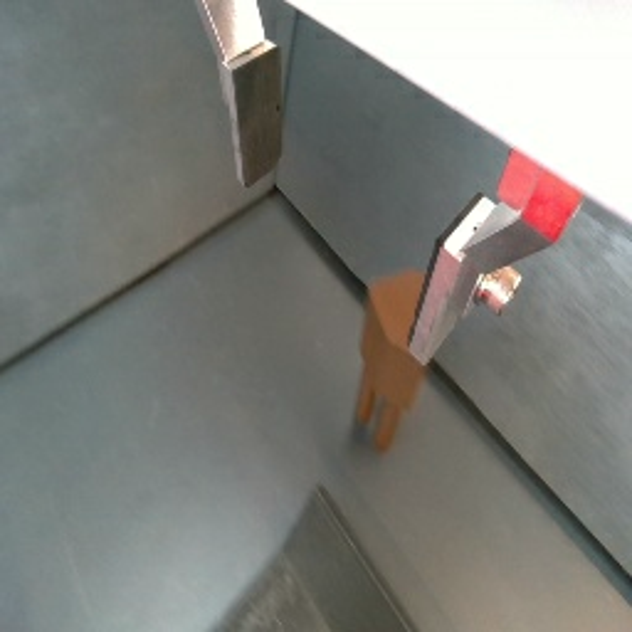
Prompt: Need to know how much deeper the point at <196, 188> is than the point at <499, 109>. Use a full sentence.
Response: Along the viewing axis, the point at <196, 188> lies beyond the point at <499, 109> by 27.6 cm.

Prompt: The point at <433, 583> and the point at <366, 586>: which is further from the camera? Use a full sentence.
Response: From the camera's viewpoint, the farther of the point at <433, 583> and the point at <366, 586> is the point at <433, 583>.

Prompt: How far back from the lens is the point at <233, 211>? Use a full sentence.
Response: The distance between the camera and the point at <233, 211> comes out to 36.4 cm.

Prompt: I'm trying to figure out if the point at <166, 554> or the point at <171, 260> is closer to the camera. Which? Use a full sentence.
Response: Measured from the camera, the closer of the point at <166, 554> and the point at <171, 260> is the point at <166, 554>.

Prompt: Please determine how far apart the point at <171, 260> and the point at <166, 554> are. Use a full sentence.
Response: The direct distance between the point at <171, 260> and the point at <166, 554> works out to 18.8 cm.

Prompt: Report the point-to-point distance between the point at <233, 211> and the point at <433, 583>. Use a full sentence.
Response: From the point at <233, 211> to the point at <433, 583> it is 27.8 cm.

